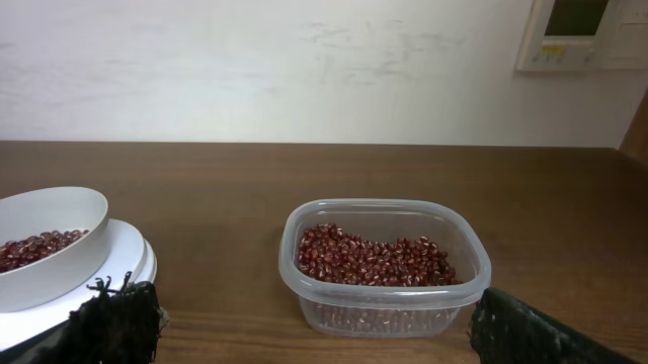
Q1. left or right to line up w/ the round white bowl at column 62, row 208?
A: left
B: right
A1. A

Q2. From the camera, how far is the round white bowl at column 62, row 208?
A: 313mm
B: 673mm
C: 1448mm
D: 146mm
A2. A

